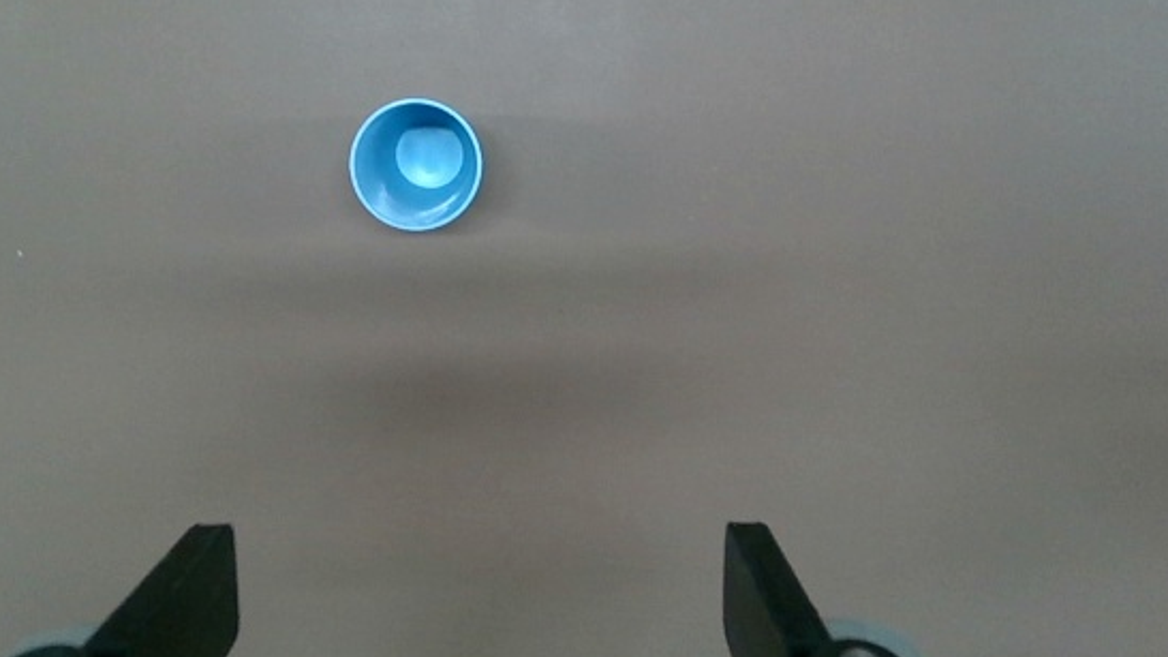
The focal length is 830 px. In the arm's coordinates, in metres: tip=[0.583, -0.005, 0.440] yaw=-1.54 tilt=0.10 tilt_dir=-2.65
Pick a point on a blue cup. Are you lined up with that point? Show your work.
Blue cup: pixel (416, 153)
Where the gripper would land: (494, 207)
Error right in the image ~ -0.055 m
Error up in the image ~ 0.042 m
Image right, in the arm's axes = (cos(yaw), sin(yaw)) = (cos(-1.54), sin(-1.54)) = (0.031, -1.000)
Image up, in the arm's axes = (-sin(yaw), cos(yaw)) = (1.000, 0.031)
Move = error right * image right + error up * image up = -0.055 * (0.031, -1.000) + 0.042 * (1.000, 0.031) = (0.040, 0.056) m
Goal = tip + move = (0.583, -0.005) + (0.040, 0.056) = (0.623, 0.051) m
Length of the move = sqrt(0.040**2 + 0.056**2) = 0.069 m
Lined up (within 0.02 m)? 0.069 >= 0.02, so no
